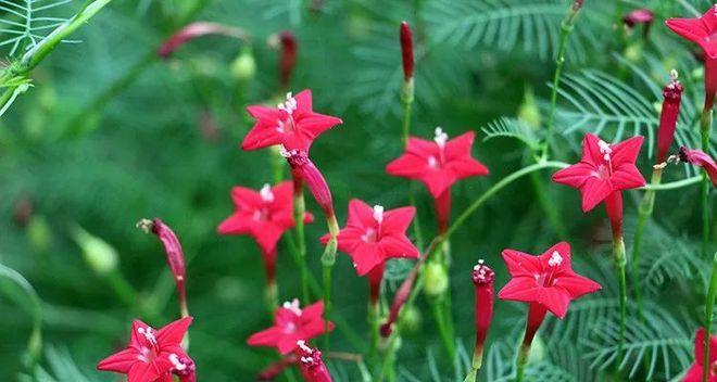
How far away from the viewer does the red flower tube at (482, 307) sit?
(1) 39.4 centimeters (2) 21.4 centimeters (3) 11.6 centimeters
1
What's the 3D distance the unopened flower bud at (171, 256) to the red star-shaped flower at (545, 279)?
(1) 9.1 centimeters (2) 18.6 centimeters
1
what is distance of the unopened flower bud at (171, 256) to the camera
(1) 25.6 centimeters (2) 42.0 centimeters
2
How far do you reckon the point at (425, 84) is from the red flower tube at (482, 307)?
(1) 119.2 centimeters (2) 18.7 centimeters (3) 34.7 centimeters (4) 64.3 centimeters
2
From where the camera sits, does the red star-shaped flower at (545, 279) lie nearer than the point at (455, 71)?
(1) Yes (2) No
1
What's the depth to the point at (335, 139)?
(1) 28.7 centimeters (2) 60.4 centimeters (3) 127.1 centimeters (4) 267.5 centimeters
2
the depth at the point at (199, 167)?
(1) 99.9 centimeters (2) 62.7 centimeters
2
What depth does the camera see the point at (425, 84) at?
(1) 57.1 centimeters (2) 114.2 centimeters
1
